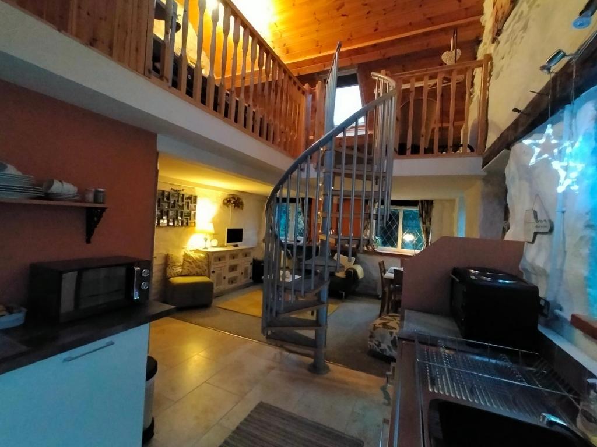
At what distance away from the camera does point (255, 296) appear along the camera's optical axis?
16.1 ft

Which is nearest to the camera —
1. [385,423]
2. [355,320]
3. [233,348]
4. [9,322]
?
[385,423]

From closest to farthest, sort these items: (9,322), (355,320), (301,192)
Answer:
(9,322), (355,320), (301,192)

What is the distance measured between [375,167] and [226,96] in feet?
5.11

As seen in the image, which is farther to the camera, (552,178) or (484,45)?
(484,45)

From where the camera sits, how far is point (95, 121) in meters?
1.64

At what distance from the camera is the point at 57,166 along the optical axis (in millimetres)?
1502

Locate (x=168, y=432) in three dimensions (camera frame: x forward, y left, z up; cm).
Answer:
(171, 88, -141)

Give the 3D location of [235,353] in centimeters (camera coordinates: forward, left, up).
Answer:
(277, 69, -142)

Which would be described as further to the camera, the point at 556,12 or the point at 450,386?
the point at 556,12

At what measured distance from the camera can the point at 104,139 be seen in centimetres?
170

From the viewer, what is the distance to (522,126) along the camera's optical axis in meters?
1.52

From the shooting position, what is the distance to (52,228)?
1.51 metres

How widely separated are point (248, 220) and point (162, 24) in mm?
4010

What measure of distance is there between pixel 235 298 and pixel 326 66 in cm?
469

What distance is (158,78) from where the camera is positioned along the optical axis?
5.41ft

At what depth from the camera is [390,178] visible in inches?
87.5

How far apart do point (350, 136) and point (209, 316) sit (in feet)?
13.2

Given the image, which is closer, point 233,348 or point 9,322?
point 9,322

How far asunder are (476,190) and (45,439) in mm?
3951

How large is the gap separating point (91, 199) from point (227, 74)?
4.54 metres

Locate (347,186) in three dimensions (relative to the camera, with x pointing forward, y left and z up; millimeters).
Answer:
(4023, -773, 588)

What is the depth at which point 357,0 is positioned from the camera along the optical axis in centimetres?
357
